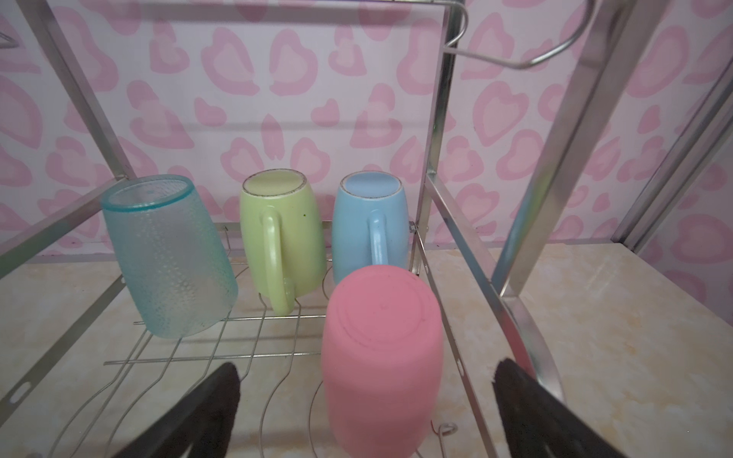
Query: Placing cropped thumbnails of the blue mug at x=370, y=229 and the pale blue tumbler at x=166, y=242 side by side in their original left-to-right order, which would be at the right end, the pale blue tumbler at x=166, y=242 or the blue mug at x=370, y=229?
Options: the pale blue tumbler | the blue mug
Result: the blue mug
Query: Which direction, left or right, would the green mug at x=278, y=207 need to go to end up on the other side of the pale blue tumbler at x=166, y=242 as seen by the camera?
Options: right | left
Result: left
